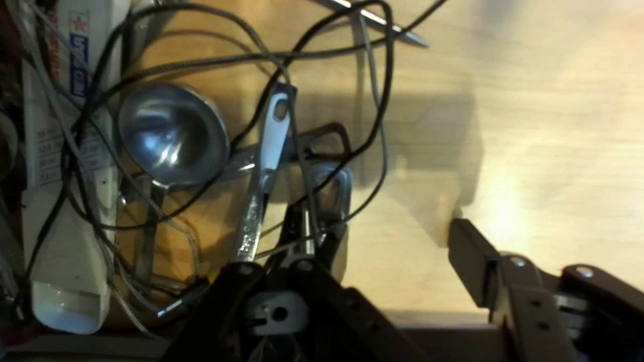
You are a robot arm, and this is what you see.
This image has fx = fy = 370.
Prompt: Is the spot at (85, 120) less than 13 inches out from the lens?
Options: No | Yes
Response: Yes

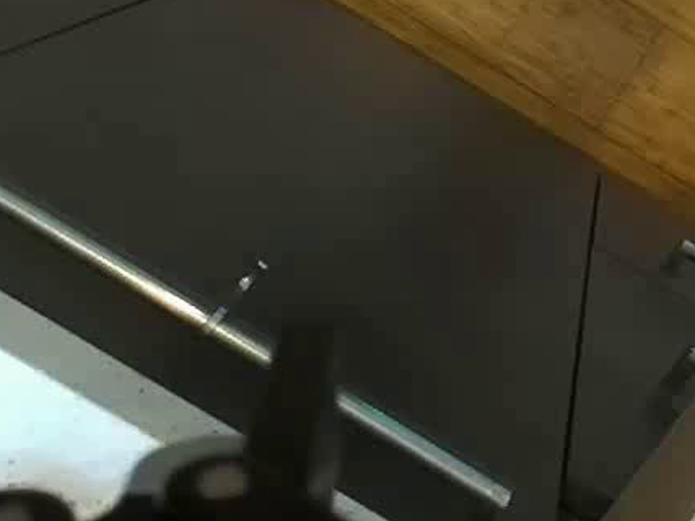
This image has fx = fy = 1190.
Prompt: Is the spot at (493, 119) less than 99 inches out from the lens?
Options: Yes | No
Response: Yes

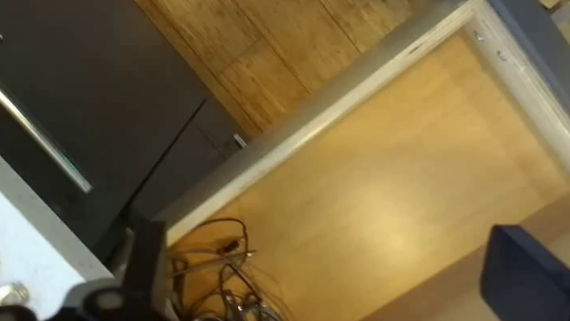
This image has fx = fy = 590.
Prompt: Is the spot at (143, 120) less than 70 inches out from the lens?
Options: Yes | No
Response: Yes

